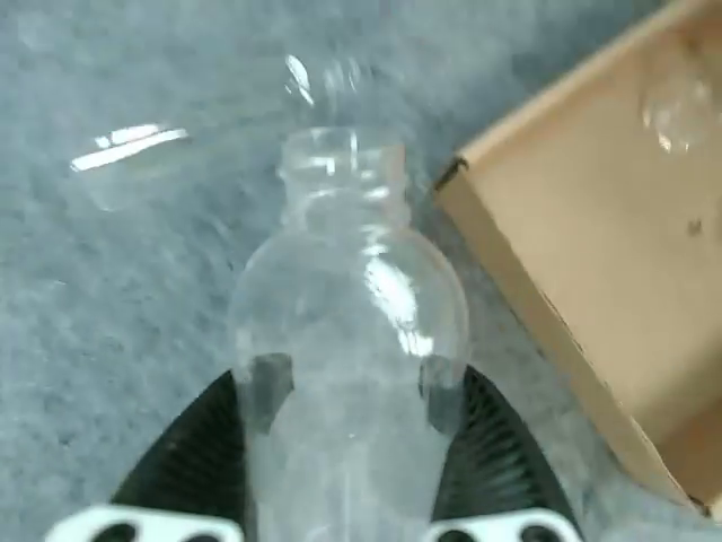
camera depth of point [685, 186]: 23.1 cm
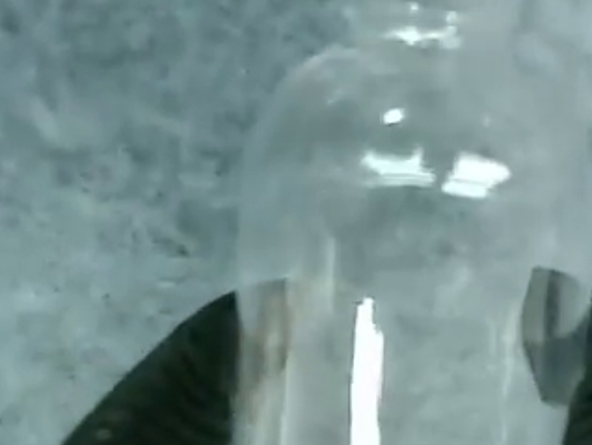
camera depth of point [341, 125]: 12.1 cm
